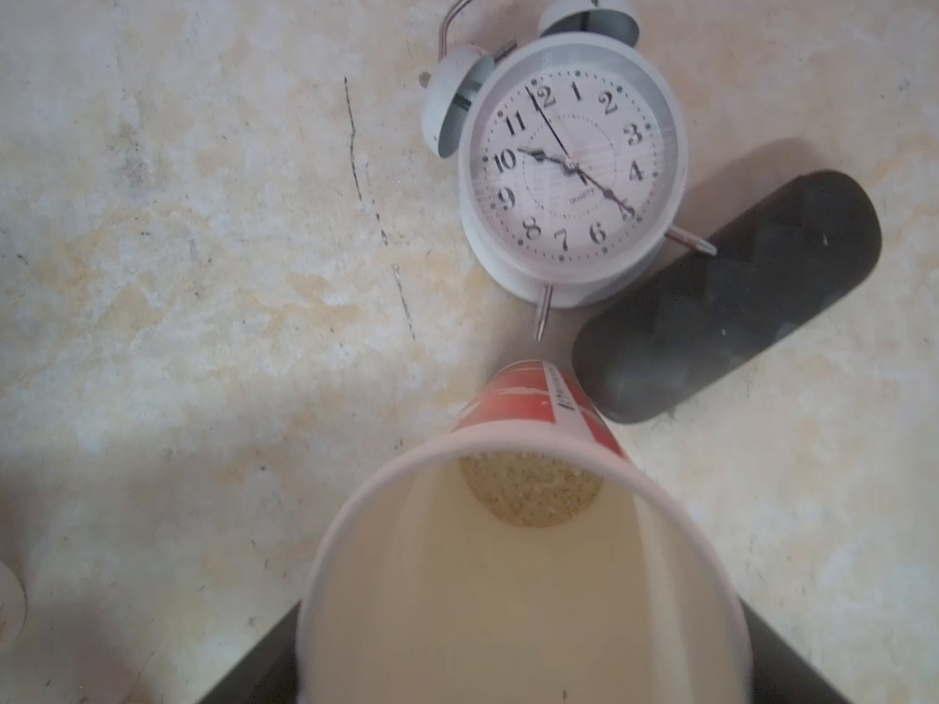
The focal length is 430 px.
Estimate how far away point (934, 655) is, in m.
0.242
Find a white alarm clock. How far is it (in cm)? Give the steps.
Location: (560, 124)
Edge pixels: (459, 185), (669, 88)
Apparent size = √((669 − 459)² + (185 − 88)²) = 231 px
True size ≈ 10.2 cm
Depth = focal length × true size / apparent size = 430 × 10.2 / 231 = 19.0 cm
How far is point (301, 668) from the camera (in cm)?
7.8
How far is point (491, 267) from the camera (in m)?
0.235
